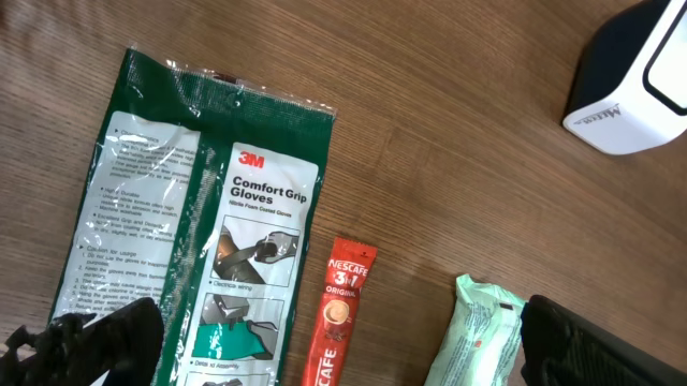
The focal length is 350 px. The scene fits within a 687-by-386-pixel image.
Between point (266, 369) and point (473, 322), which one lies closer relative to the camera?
point (266, 369)

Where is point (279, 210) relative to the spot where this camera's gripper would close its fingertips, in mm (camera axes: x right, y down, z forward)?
(-41, -23, 132)

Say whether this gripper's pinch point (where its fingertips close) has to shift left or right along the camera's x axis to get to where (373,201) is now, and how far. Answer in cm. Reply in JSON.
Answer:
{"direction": "right", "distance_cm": 2.2}

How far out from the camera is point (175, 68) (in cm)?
22.2

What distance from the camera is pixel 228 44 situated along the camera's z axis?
0.235 m

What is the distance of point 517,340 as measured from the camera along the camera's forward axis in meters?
0.259

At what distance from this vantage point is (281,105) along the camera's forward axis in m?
0.243

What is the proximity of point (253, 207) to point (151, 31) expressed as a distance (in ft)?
0.424

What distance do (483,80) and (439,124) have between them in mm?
64

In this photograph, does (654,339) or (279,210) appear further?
(654,339)

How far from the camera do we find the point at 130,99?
20.8cm

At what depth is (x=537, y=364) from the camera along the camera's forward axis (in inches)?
3.35

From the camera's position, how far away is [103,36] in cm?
21.0

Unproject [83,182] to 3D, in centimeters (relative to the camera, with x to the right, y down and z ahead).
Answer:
(-15.4, -0.7, 20.3)

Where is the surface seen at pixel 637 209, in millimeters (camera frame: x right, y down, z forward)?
(313, 16, 369)

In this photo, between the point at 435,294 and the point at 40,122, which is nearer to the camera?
the point at 40,122

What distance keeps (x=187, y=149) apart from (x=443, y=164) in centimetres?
19.4

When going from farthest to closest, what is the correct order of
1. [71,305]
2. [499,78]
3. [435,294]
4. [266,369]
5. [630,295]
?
1. [630,295]
2. [499,78]
3. [435,294]
4. [266,369]
5. [71,305]

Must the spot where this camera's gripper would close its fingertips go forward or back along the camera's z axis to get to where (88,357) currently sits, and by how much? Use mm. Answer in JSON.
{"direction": "back", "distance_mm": 27}

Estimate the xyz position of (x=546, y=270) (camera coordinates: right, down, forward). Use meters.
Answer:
(0.188, 0.071, 0.322)

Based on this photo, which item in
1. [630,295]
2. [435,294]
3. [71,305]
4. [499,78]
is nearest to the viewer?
[71,305]

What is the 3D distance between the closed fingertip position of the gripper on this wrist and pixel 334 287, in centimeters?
14.9

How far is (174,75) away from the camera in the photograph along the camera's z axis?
0.723 feet

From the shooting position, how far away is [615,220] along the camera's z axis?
357 mm

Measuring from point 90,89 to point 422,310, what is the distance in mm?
273

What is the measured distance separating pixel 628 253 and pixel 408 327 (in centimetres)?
26.7

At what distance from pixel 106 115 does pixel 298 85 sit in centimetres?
12.1
